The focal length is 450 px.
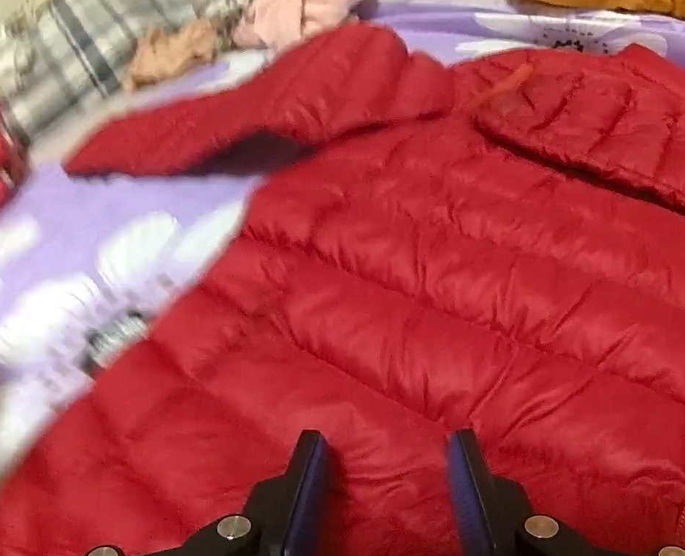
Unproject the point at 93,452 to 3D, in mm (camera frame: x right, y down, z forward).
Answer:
(-90, 58, 133)

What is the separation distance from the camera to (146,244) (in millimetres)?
260

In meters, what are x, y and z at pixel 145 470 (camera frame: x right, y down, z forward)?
(-0.064, 0.058, 0.123)

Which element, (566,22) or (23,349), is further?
(566,22)

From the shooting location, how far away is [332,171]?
8.75 inches

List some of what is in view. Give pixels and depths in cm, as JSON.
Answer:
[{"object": "red puffer jacket", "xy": [466, 281], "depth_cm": 14.7}]

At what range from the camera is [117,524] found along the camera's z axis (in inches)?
4.30

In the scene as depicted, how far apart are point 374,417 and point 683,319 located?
10.2cm

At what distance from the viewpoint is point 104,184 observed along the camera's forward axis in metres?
0.364

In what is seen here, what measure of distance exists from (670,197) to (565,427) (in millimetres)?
124

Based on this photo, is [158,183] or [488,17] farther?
[488,17]

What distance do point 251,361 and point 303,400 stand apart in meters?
0.029

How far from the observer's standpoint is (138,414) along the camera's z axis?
0.143 m

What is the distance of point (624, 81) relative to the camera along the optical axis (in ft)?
0.801

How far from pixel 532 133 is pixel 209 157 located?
0.233m

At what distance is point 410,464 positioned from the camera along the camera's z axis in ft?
0.369

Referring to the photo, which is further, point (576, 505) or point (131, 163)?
point (131, 163)

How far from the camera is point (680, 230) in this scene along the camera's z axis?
147mm
